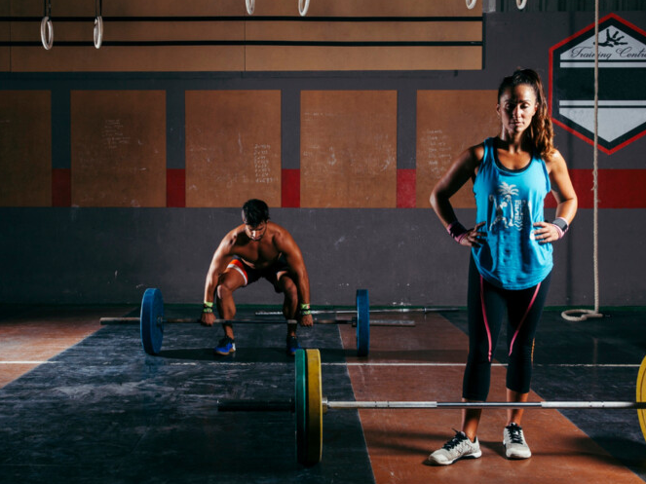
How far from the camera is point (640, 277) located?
5.92 meters

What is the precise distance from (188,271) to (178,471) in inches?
150

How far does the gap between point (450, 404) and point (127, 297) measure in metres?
4.33

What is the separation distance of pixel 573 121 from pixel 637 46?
0.86 metres

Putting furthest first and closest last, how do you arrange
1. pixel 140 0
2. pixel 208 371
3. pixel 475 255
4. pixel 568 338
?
pixel 140 0
pixel 568 338
pixel 208 371
pixel 475 255

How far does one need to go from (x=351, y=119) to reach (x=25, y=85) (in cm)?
300

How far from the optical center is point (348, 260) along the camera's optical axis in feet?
19.2

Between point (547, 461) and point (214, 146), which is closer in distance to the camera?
point (547, 461)

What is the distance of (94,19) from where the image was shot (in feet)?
18.6

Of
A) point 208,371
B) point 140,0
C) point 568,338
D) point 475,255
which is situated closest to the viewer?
point 475,255

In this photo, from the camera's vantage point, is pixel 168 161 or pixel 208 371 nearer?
pixel 208 371

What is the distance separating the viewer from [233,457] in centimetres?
227

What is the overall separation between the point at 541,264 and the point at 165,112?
14.4ft

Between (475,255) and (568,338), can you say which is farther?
(568,338)

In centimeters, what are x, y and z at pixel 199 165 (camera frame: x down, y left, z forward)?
(-71, 113, 576)

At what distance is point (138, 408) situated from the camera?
2.81 m

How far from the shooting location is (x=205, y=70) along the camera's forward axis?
5690 millimetres

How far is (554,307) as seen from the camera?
19.4ft

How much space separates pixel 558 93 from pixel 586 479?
4418 millimetres

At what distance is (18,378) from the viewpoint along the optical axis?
3287mm

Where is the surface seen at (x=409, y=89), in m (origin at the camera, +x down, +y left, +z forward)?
(-1.38, -0.78, 5.77)

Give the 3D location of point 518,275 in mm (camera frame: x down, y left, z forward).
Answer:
(108, -639, 2120)

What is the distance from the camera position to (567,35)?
5.79m
